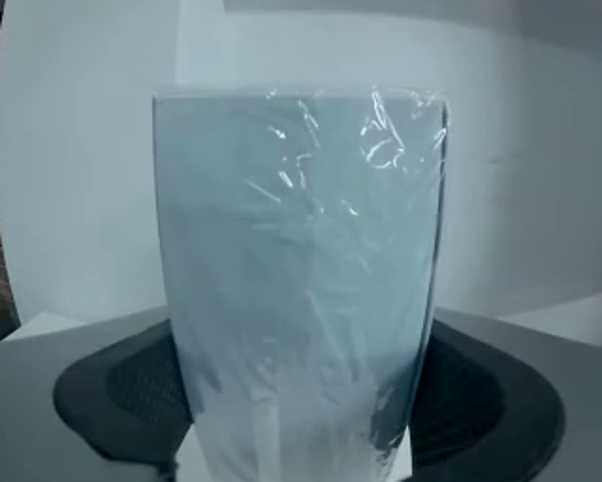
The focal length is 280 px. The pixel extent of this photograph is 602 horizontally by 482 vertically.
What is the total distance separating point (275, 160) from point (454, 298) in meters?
0.693

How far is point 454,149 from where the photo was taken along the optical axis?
510 mm

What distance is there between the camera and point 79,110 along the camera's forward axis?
326 millimetres

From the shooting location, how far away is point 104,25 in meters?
0.282

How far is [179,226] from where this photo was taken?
0.185 feet

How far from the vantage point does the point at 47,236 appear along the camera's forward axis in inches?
15.71

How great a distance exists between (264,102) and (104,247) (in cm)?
45.5

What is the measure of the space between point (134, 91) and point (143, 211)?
0.167 meters

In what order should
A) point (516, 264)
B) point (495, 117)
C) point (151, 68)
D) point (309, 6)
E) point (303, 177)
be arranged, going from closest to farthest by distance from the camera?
point (303, 177)
point (151, 68)
point (309, 6)
point (495, 117)
point (516, 264)

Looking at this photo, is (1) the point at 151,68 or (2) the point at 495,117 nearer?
(1) the point at 151,68

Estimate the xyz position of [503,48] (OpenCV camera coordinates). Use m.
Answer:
(0.435, -0.380, 0.427)

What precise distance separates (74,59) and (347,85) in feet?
1.539

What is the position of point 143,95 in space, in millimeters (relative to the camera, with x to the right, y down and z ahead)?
(-214, -184, 317)

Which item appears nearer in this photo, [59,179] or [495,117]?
[59,179]

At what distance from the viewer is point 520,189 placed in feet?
1.752

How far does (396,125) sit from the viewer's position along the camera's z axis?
0.053 metres

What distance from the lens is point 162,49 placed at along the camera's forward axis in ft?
0.969

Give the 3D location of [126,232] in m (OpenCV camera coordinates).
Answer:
(-0.252, -0.003, 0.384)

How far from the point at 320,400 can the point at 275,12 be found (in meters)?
0.590

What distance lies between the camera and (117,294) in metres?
0.422

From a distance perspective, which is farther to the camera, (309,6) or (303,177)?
(309,6)

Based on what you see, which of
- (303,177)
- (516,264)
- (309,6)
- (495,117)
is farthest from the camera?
(516,264)

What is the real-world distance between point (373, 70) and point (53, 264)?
68.1 cm
